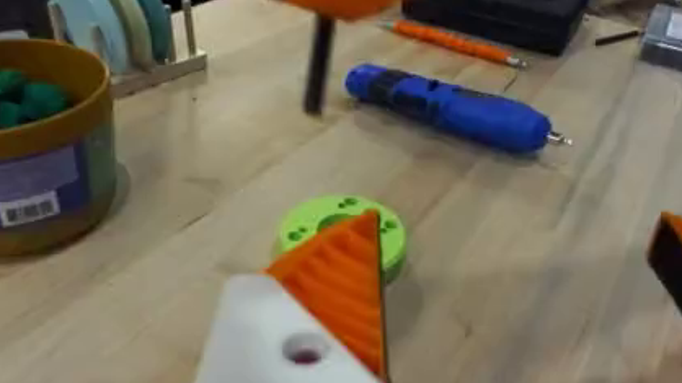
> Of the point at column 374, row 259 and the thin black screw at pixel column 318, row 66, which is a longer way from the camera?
point at column 374, row 259
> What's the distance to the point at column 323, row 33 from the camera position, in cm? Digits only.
13.3
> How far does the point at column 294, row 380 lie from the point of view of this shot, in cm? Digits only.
12.1
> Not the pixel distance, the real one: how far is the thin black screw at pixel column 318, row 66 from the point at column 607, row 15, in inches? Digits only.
36.6
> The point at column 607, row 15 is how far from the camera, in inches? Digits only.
36.3
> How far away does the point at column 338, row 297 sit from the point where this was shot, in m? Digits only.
0.153
